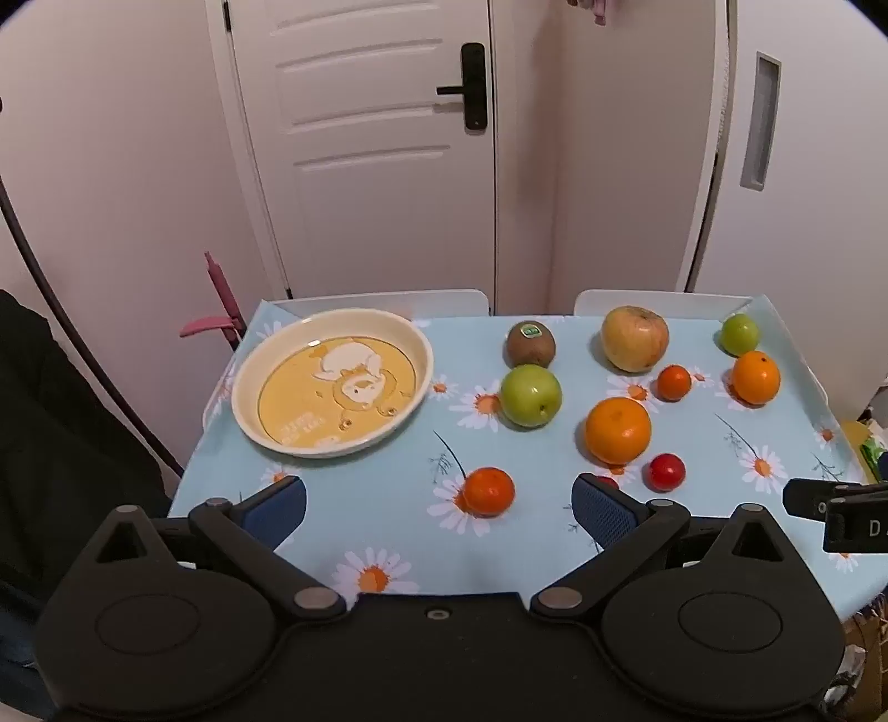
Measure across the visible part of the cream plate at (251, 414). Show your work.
Real size ≈ 19.9 cm
Opposite edges: (237, 422), (430, 344)
Size in pixels = sqrt((430 - 237)^2 + (422 - 344)^2) = 208 px
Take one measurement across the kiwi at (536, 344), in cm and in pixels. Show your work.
Real size ≈ 5.1 cm
Opposite edges: (505, 344), (555, 344)
Size in pixels = 555 - 505 = 50 px
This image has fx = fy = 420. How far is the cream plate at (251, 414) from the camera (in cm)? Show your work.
Distance from the camera = focal length * real size / size in pixels = 420 * 19.9 / 208 = 40.2 cm
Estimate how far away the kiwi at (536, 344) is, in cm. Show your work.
Distance from the camera = focal length * real size / size in pixels = 420 * 5.1 / 50 = 42.8 cm
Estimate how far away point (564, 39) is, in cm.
78.7
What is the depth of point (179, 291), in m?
0.909
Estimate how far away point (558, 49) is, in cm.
86.0
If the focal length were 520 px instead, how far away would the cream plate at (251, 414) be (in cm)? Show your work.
Distance from the camera = focal length * real size / size in pixels = 520 * 19.9 / 208 = 49.8 cm
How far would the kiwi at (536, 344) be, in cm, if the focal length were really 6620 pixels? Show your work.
Distance from the camera = focal length * real size / size in pixels = 6620 * 5.1 / 50 = 675.2 cm
